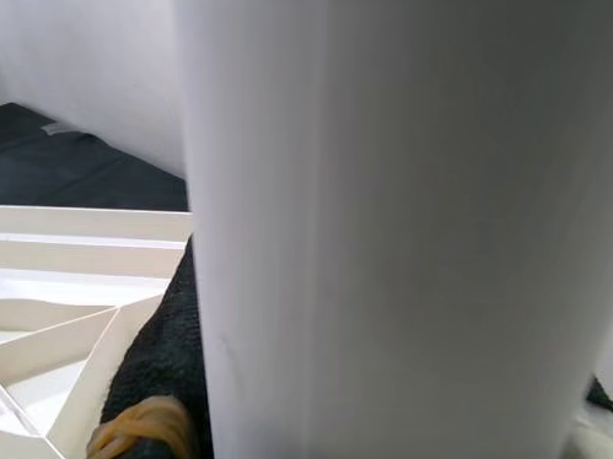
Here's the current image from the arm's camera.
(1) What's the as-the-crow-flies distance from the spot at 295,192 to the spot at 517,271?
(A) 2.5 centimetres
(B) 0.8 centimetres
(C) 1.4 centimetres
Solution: (A)
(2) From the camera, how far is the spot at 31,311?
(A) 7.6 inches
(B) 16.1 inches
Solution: (B)
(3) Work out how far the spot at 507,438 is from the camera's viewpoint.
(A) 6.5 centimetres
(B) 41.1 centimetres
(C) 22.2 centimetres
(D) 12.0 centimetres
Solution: (A)
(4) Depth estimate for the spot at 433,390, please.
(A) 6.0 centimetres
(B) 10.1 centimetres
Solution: (A)
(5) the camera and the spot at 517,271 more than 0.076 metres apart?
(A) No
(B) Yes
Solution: (A)
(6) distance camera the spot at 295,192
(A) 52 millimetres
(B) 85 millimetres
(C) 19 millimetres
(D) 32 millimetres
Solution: (A)
